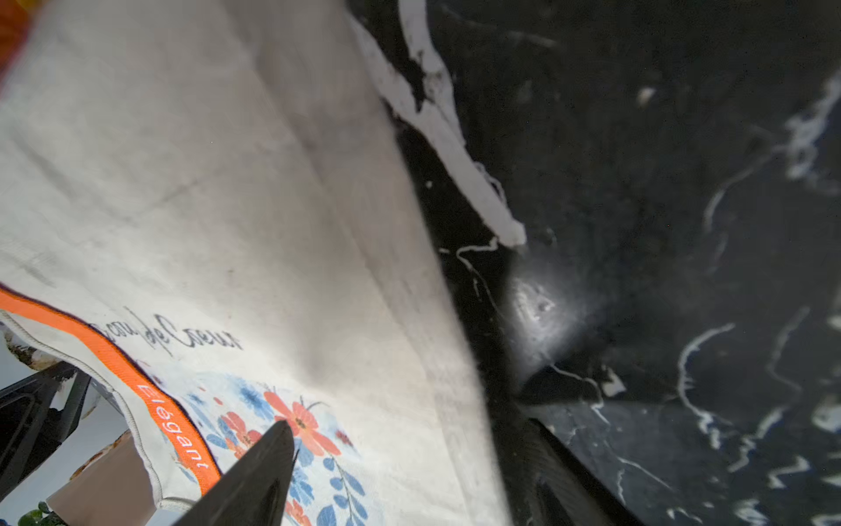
is the orange strap @ <167, 415> more right than the gripper fingers
a) No
b) Yes

a

Is the gripper going to be short of the orange strap @ <167, 415> even after moving 5 cm in the direction it points?
a) Yes
b) No

a

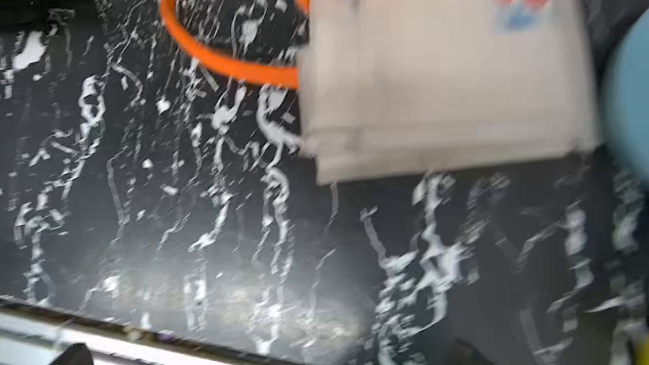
is the cloth @ <445, 60> more right than the gripper fingers
a) No
b) Yes

b

Is the gripper going to be short of the cloth @ <445, 60> even after moving 40 cm in the direction it points?
a) Yes
b) No

b

